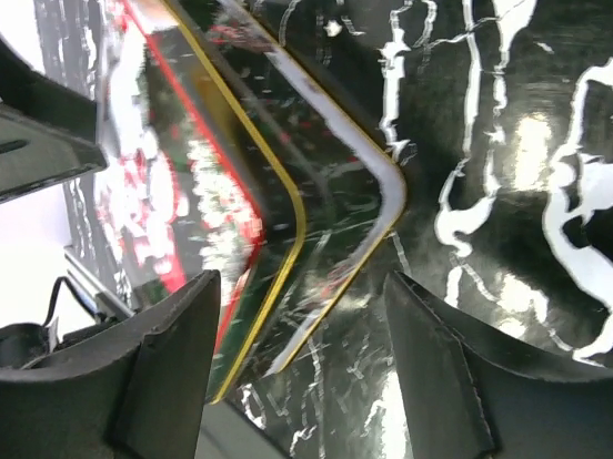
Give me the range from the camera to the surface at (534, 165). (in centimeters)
Maybe 13.8 centimeters.
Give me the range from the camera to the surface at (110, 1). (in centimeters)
Maybe 20.3 centimeters.
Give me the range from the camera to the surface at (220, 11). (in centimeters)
Maybe 20.9 centimeters.
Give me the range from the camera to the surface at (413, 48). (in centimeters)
Maybe 16.2 centimeters.
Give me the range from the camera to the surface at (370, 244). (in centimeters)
Maybe 18.0 centimeters.
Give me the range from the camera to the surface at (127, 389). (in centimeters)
Maybe 7.3 centimeters.
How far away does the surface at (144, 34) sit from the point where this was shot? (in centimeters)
Close to 17.9 centimeters.
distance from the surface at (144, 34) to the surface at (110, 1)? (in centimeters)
About 4.4 centimeters, straight-line.
